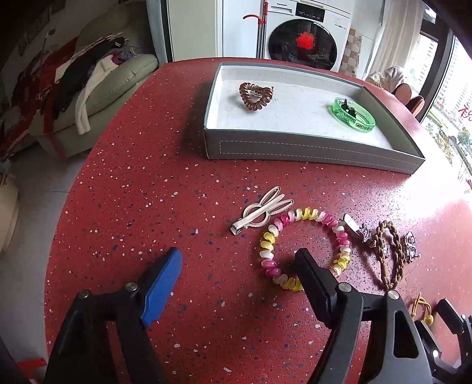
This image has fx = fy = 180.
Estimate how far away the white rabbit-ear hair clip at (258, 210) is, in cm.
14.2
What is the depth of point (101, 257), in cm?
11.8
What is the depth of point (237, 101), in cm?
22.2
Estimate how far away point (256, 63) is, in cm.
24.7
